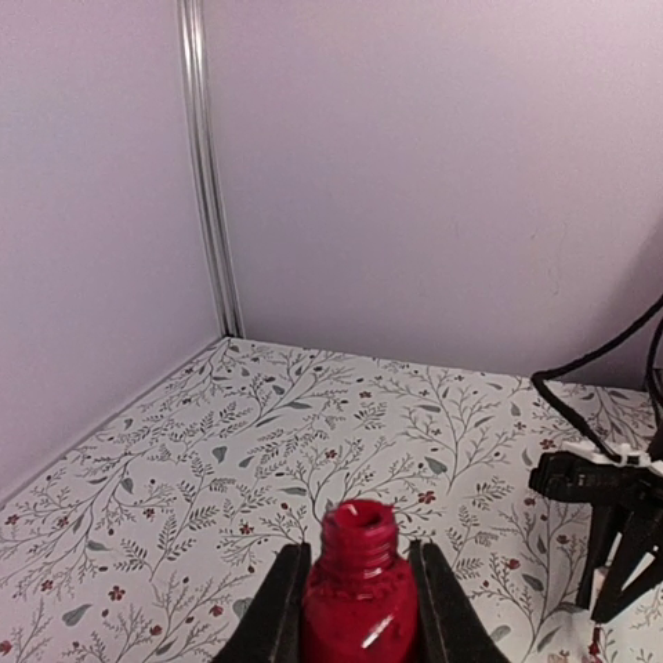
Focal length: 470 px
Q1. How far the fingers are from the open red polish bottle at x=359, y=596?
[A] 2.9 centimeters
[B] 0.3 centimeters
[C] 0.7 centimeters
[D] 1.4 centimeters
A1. A

